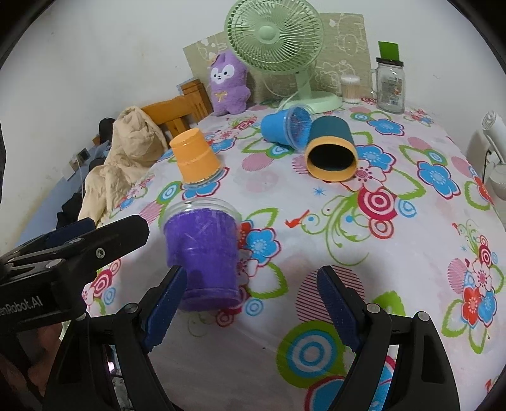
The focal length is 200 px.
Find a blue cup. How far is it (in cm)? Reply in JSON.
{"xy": [285, 128], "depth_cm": 26.0}
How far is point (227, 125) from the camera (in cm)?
47.3
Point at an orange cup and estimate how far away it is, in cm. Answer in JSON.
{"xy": [194, 156], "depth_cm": 27.1}
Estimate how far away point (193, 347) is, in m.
0.137
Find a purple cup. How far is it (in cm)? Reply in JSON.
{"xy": [204, 253], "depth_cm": 13.7}
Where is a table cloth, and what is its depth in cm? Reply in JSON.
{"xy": [285, 190], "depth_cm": 24.1}
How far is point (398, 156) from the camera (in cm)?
22.8
